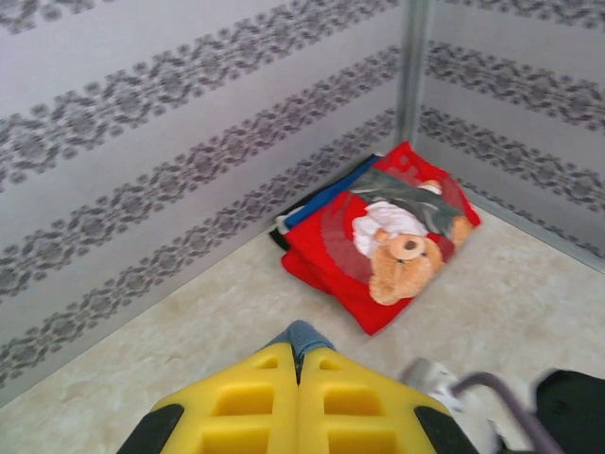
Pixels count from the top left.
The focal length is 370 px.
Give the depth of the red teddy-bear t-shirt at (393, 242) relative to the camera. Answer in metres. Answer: It's 0.574 metres away.
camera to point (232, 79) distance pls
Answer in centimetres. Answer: It's 52.3 centimetres away.
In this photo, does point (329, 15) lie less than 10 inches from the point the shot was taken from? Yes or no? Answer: no
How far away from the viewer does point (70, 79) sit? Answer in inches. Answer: The depth is 15.8 inches.
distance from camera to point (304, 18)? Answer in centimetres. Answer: About 54.1 centimetres from the camera.
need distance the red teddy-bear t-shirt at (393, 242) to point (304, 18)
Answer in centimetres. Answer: 35.9 centimetres or so.
